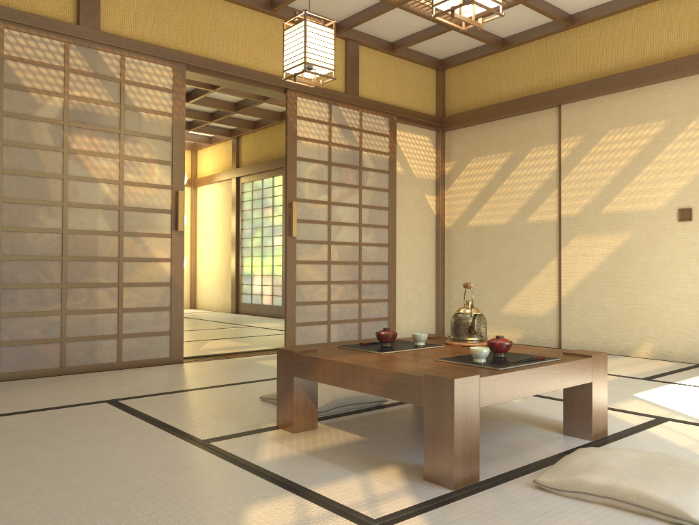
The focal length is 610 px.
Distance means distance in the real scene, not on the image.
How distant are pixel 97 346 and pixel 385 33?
12.7 feet

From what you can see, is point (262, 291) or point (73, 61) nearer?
point (73, 61)

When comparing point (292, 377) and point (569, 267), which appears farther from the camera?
point (569, 267)

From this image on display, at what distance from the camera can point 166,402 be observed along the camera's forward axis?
317cm

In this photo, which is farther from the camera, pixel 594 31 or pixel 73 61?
pixel 594 31

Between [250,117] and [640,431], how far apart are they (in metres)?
7.77

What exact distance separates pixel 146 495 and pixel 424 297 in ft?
15.9

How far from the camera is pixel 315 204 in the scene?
540cm

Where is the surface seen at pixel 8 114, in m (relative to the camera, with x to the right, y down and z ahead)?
(-2.15, -0.93, 3.82)

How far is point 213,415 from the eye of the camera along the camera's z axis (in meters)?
2.88

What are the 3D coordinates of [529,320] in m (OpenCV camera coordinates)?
(1.73, 0.55, 5.81)

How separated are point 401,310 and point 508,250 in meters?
1.23

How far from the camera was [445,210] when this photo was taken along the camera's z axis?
659 centimetres

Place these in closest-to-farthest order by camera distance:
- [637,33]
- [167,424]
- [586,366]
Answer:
[586,366] → [167,424] → [637,33]

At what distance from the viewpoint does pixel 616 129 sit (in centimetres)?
516

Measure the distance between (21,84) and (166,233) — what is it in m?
1.34

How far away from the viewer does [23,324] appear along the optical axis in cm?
387

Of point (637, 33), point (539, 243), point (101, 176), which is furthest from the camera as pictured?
point (539, 243)

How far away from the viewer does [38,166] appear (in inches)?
155

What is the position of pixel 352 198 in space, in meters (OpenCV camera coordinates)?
(0.03, -0.60, 5.69)

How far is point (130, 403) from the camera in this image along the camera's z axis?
3130mm

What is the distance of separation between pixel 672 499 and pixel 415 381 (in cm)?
81

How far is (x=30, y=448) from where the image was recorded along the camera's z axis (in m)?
2.34
